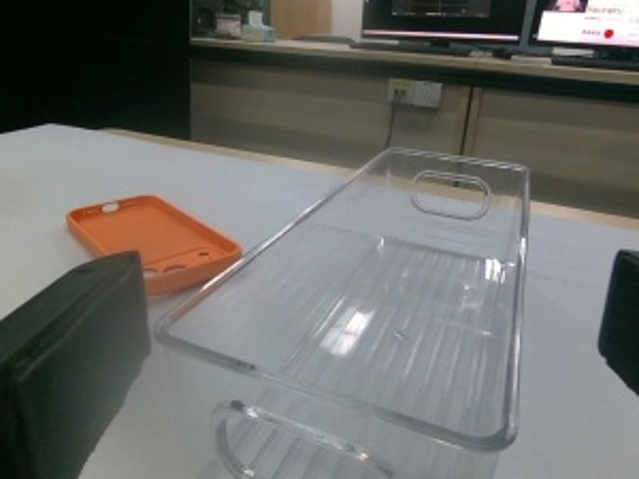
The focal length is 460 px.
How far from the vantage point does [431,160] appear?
0.330 meters

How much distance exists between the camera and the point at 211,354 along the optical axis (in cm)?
12.6

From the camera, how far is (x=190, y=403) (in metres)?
0.138

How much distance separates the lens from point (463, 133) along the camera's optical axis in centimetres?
149.6

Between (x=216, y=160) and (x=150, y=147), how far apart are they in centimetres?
10.2

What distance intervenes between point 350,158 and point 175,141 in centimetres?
103.7

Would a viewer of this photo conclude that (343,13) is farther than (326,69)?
Yes

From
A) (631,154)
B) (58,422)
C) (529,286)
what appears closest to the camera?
(58,422)

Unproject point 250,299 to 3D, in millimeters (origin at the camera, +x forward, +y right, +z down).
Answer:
(178, -26, 23)

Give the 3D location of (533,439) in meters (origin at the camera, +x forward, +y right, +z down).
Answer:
(0.195, 0.091, 0.086)

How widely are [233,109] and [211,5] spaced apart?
2.524 ft

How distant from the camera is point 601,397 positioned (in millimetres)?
219

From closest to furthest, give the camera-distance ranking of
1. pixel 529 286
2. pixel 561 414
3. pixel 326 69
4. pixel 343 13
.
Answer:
1. pixel 561 414
2. pixel 529 286
3. pixel 326 69
4. pixel 343 13

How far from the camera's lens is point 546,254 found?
0.355 m

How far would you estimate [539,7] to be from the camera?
1.552 meters

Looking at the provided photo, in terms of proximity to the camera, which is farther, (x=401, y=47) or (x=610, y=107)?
(x=401, y=47)

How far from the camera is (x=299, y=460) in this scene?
14.7 centimetres

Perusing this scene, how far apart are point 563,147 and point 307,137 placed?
33.53 inches

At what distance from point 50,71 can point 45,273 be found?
1.419m

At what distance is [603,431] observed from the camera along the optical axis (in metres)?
0.200

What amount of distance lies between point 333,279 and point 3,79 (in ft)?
4.767

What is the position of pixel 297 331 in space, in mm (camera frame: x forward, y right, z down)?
(234, -11, 46)

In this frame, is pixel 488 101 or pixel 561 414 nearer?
pixel 561 414
